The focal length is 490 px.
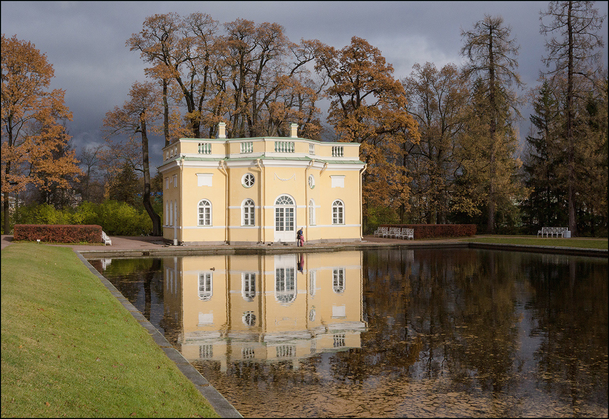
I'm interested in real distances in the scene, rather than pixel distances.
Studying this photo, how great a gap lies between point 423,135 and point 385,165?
6486 millimetres

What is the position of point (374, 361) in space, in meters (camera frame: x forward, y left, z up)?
(7.32, -1.04, -2.27)

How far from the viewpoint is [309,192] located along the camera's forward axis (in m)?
29.4

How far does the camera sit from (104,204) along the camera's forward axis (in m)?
38.7

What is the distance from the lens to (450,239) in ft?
113

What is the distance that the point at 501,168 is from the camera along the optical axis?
121ft

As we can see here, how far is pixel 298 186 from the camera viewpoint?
28.4m

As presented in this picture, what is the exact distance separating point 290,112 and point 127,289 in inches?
1011

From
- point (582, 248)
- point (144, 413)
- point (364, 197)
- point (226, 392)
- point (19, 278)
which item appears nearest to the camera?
point (144, 413)

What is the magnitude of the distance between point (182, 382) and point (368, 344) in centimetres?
350

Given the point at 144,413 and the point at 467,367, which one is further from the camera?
the point at 467,367

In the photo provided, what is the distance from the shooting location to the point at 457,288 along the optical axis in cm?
1427

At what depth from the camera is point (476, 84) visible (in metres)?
38.6

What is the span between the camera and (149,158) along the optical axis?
3912 cm

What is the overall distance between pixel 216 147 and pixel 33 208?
15.4 metres

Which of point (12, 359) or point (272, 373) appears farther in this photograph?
point (272, 373)

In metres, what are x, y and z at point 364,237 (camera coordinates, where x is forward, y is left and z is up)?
(38.44, -4.67, -2.17)

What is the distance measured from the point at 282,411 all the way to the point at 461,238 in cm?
3182

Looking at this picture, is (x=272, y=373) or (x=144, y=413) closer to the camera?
(x=144, y=413)

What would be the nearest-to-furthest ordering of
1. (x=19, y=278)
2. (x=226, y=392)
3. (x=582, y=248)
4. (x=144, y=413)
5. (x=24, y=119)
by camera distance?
(x=144, y=413) → (x=226, y=392) → (x=19, y=278) → (x=582, y=248) → (x=24, y=119)

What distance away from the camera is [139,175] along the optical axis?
46594 millimetres

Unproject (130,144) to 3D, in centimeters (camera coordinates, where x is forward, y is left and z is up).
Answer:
(3691, 1312, 487)

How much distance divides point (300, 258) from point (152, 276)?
7.92 metres
